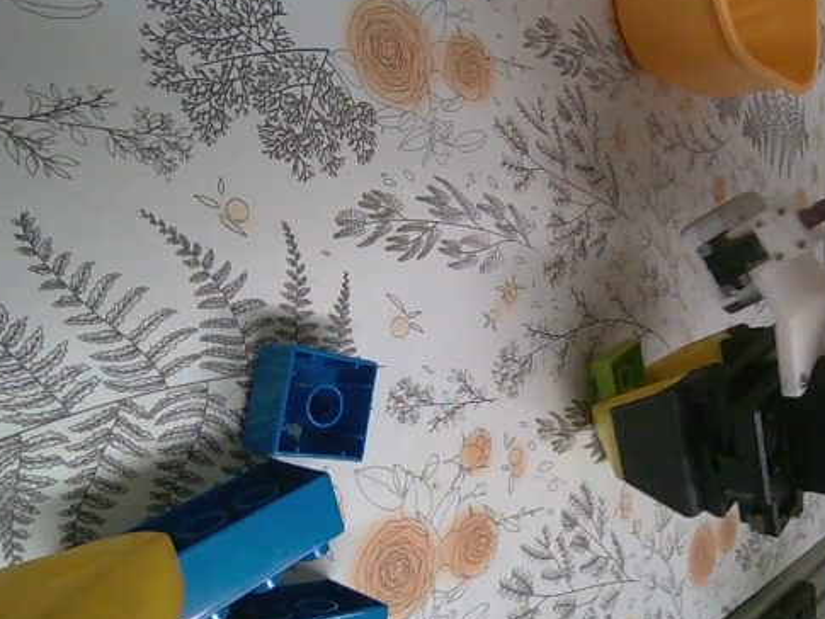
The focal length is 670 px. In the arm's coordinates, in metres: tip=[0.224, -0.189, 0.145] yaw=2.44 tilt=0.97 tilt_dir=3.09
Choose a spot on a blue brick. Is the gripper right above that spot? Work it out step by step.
Blue brick: at (273, 517)
Going straight down, the gripper lands at: (144, 468)
Error right in the picture ≈ 0.021 m
Error up in the picture ≈ -0.012 m
Picture right, in the arm's axes = (cos(yaw), sin(yaw)) = (cos(2.44), sin(2.44)) = (-0.764, 0.645)
Picture up, in the arm's axes = (-sin(yaw), cos(yaw)) = (-0.645, -0.764)
Move = error right × picture right + error up × picture up = 0.021 × (-0.764, 0.645) + (-0.012) × (-0.645, -0.764) = (-0.008, 0.023) m
Target = tip + move = (0.224, -0.189) + (-0.008, 0.023) = (0.216, -0.166) m
Length of the move = √((-0.008)² + 0.023²) = 0.024 m
Lined up (within 0.02 m)? 0.024 ≥ 0.02, so no
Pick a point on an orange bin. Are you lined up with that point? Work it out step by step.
Orange bin: at (715, 29)
Going straight down, the gripper lands at: (144, 468)
Error right in the picture ≈ 0.236 m
Error up in the picture ≈ 0.190 m
Picture right, in the arm's axes = (cos(yaw), sin(yaw)) = (cos(2.44), sin(2.44)) = (-0.764, 0.645)
Picture up, in the arm's axes = (-sin(yaw), cos(yaw)) = (-0.645, -0.764)
Move = error right × picture right + error up × picture up = 0.236 × (-0.764, 0.645) + 0.190 × (-0.645, -0.764) = (-0.303, 0.007) m
Target = tip + move = (0.224, -0.189) + (-0.303, 0.007) = (-0.079, -0.182) m
Length of the move = √((-0.303)² + 0.007²) = 0.303 m
Lined up (within 0.02 m)? 0.303 ≥ 0.02, so no
